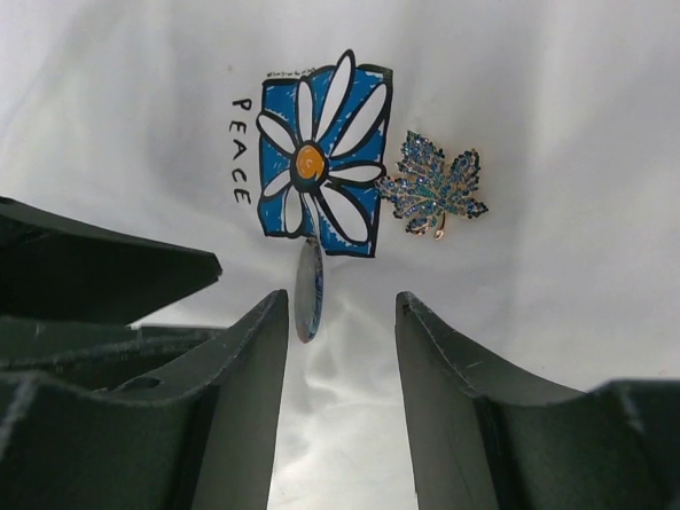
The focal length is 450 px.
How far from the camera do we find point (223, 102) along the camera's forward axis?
20.8 cm

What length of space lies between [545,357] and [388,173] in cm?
8.8

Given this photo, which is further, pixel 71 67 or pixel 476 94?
pixel 71 67

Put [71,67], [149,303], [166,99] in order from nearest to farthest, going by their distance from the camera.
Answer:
[149,303] < [166,99] < [71,67]

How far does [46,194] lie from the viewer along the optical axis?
0.27 meters

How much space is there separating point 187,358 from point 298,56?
142 mm

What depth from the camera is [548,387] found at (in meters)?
0.07

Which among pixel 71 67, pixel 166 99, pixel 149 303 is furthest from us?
pixel 71 67

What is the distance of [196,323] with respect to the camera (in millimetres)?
232

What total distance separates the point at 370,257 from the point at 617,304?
0.291 ft

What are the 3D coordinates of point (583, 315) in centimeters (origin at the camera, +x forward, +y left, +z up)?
(15.0, -8.3, -2.1)

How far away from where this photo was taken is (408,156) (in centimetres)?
16.9

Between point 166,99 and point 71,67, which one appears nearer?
point 166,99

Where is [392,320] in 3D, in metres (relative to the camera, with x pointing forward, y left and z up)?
(0.182, -0.021, -0.026)

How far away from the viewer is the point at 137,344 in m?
0.12

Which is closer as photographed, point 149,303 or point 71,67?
point 149,303

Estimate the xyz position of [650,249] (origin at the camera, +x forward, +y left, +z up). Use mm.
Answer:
(139, -98, 2)

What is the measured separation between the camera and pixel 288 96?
19.2cm

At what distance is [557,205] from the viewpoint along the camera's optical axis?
151mm

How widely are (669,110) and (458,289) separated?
8.7 centimetres

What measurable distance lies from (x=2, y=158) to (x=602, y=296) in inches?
13.52

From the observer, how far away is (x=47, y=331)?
111mm

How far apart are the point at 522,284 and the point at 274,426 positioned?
0.10m
